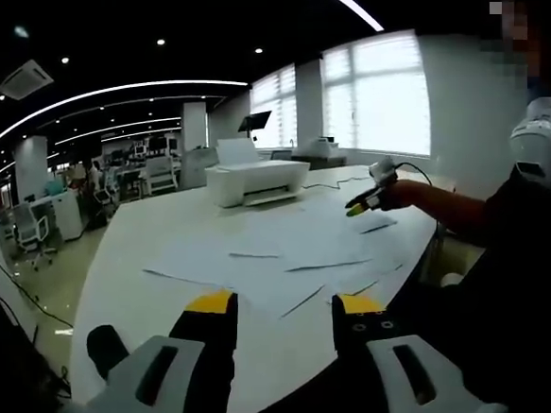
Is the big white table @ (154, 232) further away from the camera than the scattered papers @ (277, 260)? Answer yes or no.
Yes
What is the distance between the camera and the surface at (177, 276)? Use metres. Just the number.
0.338
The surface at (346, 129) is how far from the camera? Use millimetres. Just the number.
2756
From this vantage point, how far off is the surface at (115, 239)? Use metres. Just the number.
0.475
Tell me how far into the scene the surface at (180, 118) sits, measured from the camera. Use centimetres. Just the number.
558.7
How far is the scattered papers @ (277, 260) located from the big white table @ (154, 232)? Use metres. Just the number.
0.413
